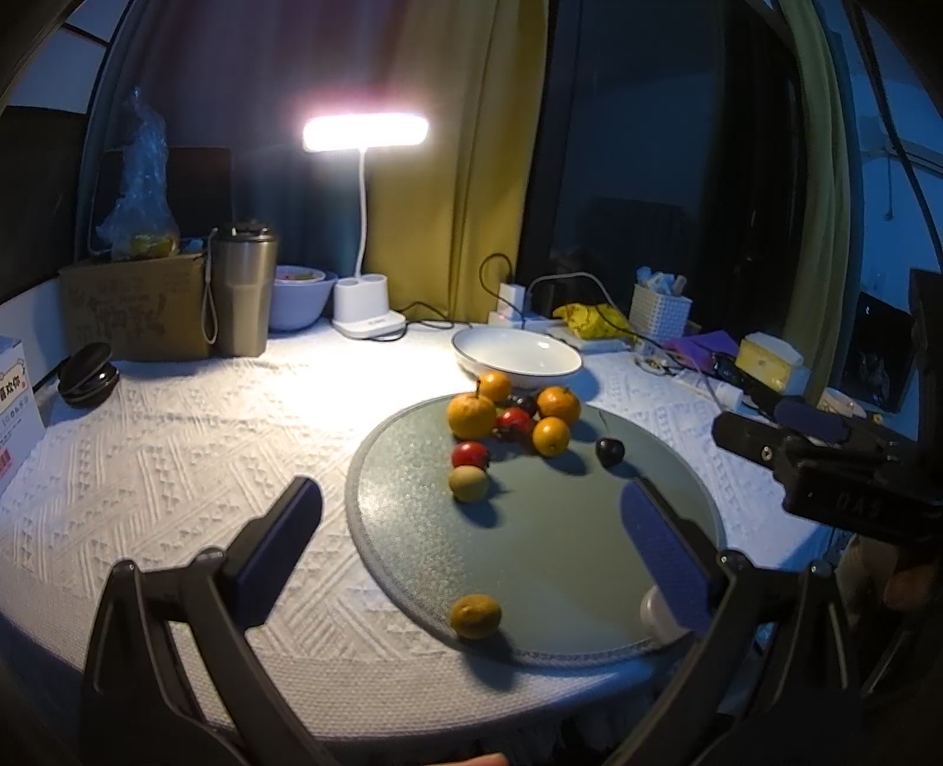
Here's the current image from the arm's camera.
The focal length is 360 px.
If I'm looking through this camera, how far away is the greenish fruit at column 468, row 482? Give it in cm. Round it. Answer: roughly 24 cm
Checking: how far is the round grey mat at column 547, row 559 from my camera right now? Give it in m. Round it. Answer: roughly 0.20 m
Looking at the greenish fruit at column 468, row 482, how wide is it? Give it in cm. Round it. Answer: roughly 3 cm
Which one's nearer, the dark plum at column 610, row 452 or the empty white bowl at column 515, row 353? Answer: the dark plum
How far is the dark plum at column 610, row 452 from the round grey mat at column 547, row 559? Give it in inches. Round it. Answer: roughly 5 in
